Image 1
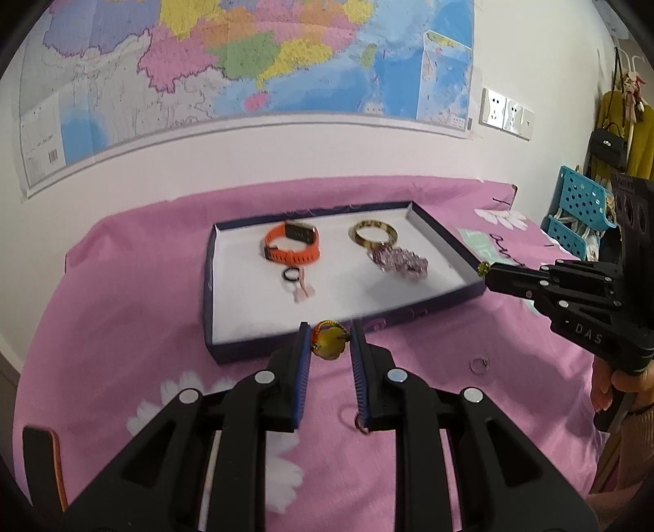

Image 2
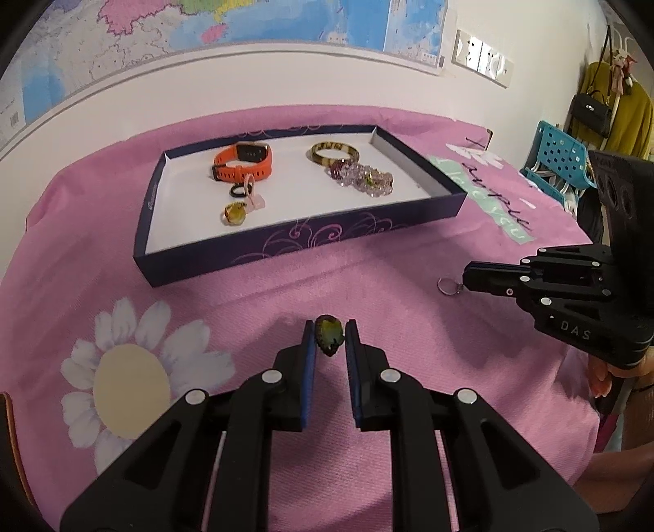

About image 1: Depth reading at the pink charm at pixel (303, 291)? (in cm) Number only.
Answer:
25.9
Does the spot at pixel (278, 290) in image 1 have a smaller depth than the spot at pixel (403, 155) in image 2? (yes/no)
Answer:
yes
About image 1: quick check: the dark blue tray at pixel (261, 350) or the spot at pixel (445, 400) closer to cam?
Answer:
spot at pixel (445, 400)
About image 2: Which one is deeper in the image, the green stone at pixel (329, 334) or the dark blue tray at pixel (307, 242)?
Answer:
dark blue tray
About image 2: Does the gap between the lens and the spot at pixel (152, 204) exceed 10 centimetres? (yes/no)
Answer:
yes
